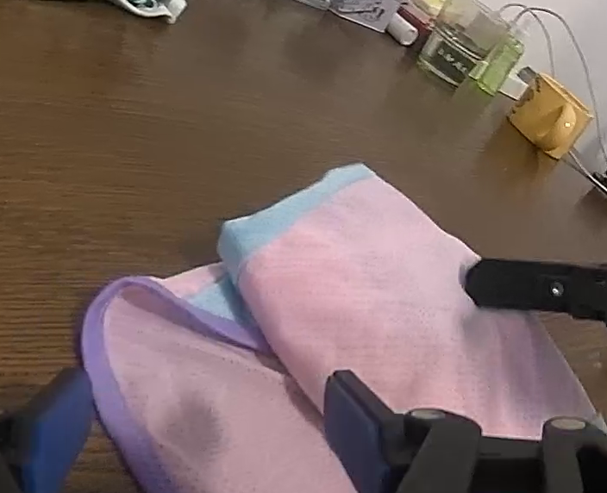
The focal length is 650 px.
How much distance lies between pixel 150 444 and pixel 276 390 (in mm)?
61

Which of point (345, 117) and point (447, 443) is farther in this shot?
point (345, 117)

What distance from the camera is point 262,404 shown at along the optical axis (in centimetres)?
22.1

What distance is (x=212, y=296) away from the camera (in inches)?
9.64

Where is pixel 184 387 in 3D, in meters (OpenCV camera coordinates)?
(-0.039, 0.047, 0.206)

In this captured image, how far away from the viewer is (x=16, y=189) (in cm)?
23.5

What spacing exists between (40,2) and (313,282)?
0.277m

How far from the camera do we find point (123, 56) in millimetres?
369

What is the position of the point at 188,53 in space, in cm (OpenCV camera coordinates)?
(-7.7, -13.3, 42.4)

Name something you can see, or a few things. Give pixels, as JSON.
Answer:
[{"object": "pink mesh garment", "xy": [348, 299]}]

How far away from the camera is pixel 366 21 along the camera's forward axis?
77.8 centimetres

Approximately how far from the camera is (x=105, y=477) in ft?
0.553

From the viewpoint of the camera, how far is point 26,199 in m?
0.234

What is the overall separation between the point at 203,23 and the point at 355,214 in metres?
0.295

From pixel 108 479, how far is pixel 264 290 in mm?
91

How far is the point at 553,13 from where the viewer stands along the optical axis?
3.547ft

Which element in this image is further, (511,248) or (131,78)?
(511,248)

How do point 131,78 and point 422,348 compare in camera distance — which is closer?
point 422,348
